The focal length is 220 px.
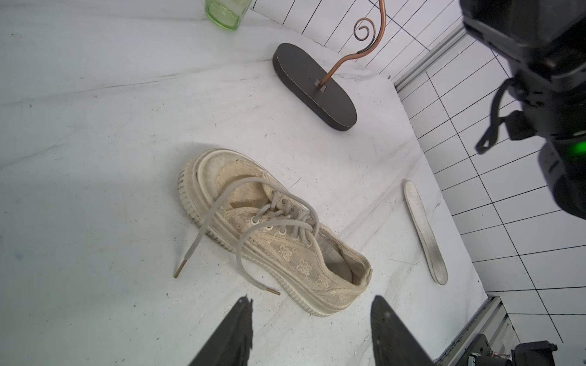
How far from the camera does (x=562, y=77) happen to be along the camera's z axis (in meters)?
0.117

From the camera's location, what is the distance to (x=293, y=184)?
0.347 metres

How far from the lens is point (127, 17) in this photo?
300 millimetres

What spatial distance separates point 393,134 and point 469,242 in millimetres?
392

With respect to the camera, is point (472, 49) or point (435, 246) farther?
point (472, 49)

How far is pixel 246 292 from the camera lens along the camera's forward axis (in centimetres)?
25.0

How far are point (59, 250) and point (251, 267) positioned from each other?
0.165m

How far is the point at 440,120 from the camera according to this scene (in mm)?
714

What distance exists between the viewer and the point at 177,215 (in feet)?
0.794

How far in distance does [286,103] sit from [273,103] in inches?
1.18

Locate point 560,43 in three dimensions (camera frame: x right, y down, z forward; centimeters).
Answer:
(14.6, -7.2, 11.1)

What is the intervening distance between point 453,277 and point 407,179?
0.247m

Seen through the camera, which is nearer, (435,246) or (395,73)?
(435,246)

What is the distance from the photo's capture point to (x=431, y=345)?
0.384 meters

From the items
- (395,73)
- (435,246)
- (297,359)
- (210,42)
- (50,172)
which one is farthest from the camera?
(395,73)

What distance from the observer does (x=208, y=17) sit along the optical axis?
0.385m

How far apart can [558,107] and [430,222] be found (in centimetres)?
44.8

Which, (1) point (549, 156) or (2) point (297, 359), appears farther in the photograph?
(2) point (297, 359)

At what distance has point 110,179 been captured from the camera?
0.223 metres

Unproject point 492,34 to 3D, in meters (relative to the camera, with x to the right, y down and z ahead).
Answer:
(0.137, -0.096, 0.143)

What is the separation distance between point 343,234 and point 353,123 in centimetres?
24.1

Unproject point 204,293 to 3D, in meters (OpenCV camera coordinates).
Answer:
(-0.089, 0.105, 0.229)

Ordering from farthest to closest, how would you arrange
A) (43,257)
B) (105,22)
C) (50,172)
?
(105,22) > (50,172) > (43,257)
